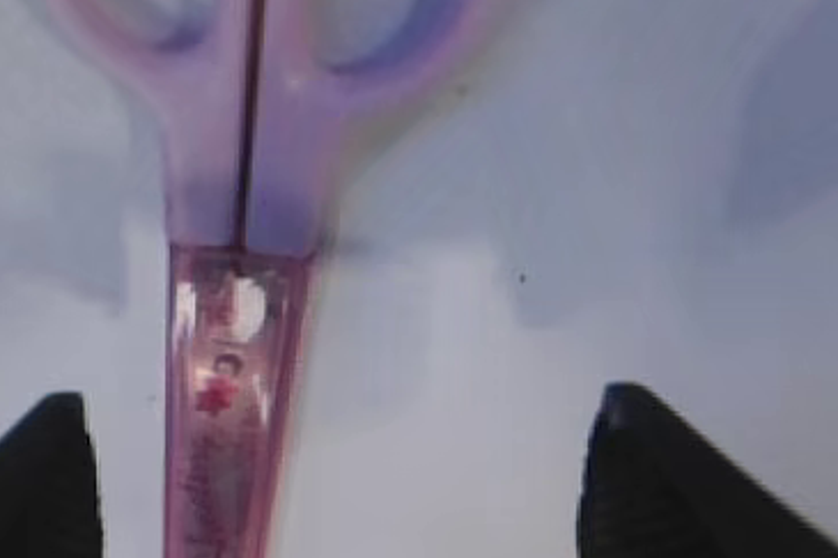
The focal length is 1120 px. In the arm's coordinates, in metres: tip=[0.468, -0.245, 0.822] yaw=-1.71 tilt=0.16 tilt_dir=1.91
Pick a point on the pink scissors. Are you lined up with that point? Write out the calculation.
Pink scissors: at (246, 168)
Spot straight below the gripper: (363, 263)
Gap right in the picture ≈ -0.014 m
Gap up in the picture ≈ 0.015 m
Picture right, in the arm's axes = (cos(yaw), sin(yaw)) = (cos(-1.71), sin(-1.71)) = (-0.139, -0.990)
Picture up, in the arm's axes = (-sin(yaw), cos(yaw)) = (0.990, -0.139)
Move = gap right × picture right + gap up × picture up = -0.014 × (-0.139, -0.990) + 0.015 × (0.990, -0.139) = (0.017, 0.012) m
New position = tip + move = (0.468, -0.245) + (0.017, 0.012) = (0.485, -0.233) m
Length of the move = √(0.017² + 0.012²) = 0.021 m
Lined up (within 0.02 m)? 0.021 ≥ 0.02, so no
